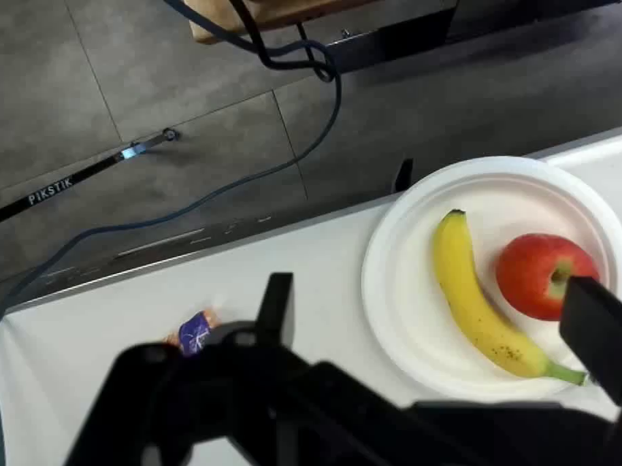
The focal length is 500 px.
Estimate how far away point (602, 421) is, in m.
0.092
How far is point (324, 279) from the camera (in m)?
0.476
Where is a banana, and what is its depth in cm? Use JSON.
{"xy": [473, 307], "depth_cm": 43.1}
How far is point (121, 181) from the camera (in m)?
1.500
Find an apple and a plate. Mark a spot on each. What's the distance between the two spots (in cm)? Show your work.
Apple: at (538, 272), depth ≈ 38.5 cm
Plate: at (395, 340), depth ≈ 46.8 cm
Gap in the image plane ≈ 12.1 cm
Depth gap = 46.8 − 38.5 = 8.3 cm
Distance = √(gap in the image plane² + depth gap²) = √(12.1² + 8.3²) = 14.7 cm
